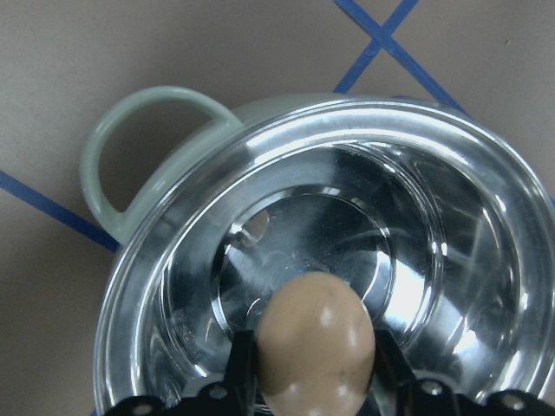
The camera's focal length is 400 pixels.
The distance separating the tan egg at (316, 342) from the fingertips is 3.0cm.
